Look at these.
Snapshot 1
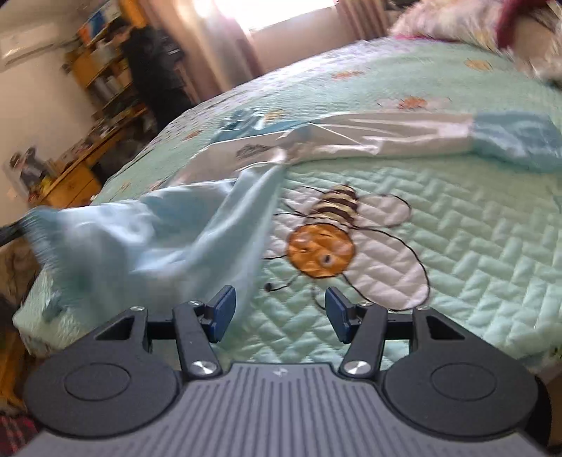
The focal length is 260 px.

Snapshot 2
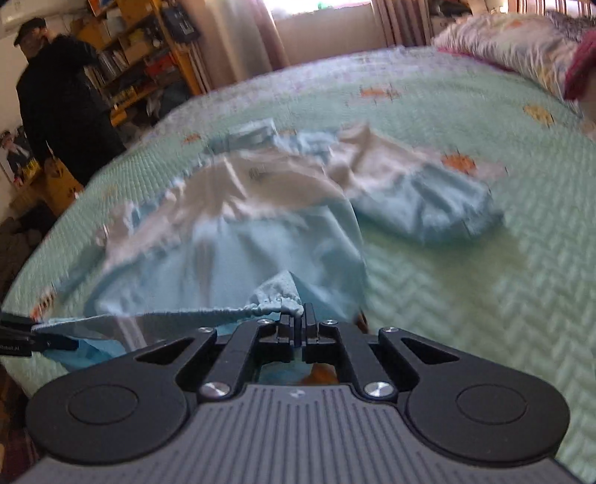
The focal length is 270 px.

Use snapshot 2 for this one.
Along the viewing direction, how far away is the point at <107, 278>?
355 mm
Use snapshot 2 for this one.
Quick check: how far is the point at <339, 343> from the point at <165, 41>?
2606 mm
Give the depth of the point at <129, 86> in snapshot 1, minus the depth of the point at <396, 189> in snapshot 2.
1701 mm
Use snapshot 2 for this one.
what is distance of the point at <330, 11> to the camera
1754 mm
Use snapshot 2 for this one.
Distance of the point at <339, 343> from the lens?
84 mm
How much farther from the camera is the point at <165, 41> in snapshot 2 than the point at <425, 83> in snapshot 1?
1245 mm
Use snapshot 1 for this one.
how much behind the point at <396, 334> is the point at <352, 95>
439 mm
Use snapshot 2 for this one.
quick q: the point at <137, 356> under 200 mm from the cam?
yes
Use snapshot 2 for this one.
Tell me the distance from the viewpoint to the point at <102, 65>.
1738 mm
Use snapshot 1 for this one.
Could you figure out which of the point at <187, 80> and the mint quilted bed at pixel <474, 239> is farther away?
the point at <187, 80>
